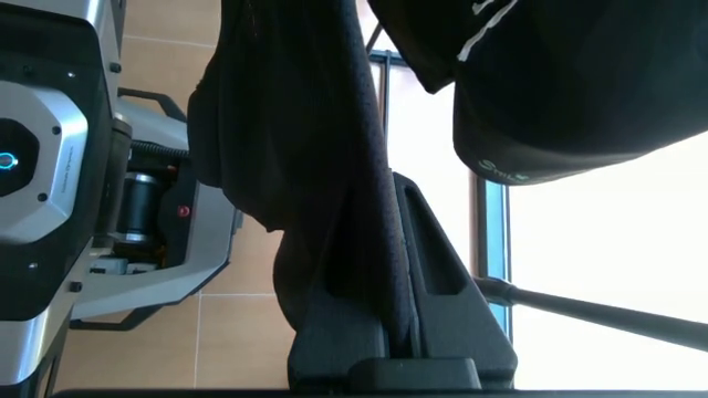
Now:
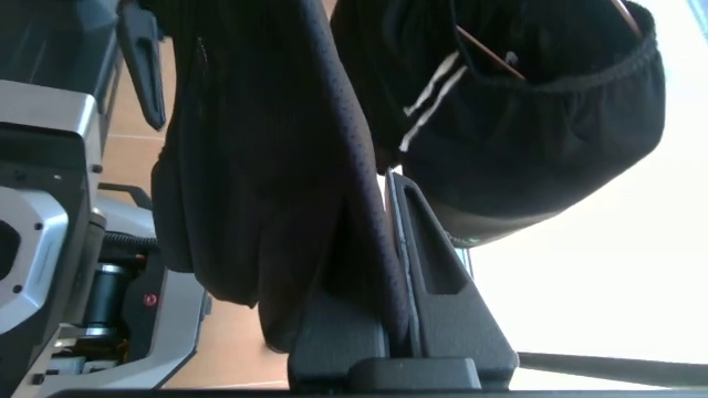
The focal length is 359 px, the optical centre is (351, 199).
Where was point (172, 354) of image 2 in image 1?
[206, 263]
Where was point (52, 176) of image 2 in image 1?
[65, 73]
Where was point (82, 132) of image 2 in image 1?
[93, 20]
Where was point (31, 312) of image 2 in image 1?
[59, 222]
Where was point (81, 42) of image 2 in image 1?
out of view
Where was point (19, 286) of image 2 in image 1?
[44, 195]
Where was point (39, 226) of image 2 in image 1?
[57, 130]
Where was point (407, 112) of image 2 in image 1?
[476, 9]
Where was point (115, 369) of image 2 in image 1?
[155, 273]
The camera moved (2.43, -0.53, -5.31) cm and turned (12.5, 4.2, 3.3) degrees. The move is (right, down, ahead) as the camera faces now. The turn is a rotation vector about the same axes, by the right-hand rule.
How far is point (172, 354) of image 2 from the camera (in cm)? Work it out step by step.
Match in image 1: (206, 263)
Lens distortion: small
With the camera's turn undone = (206, 263) rotated by (-12.5, -4.2, -3.3) degrees = (169, 363)
Parallax in y = 363 − 354 = 9 px, too small to triangulate
Estimated depth ≈ 86.4 cm
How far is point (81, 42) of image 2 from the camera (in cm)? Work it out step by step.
Match in image 1: out of view, so can't triangulate
Estimated depth ≈ 43.1 cm
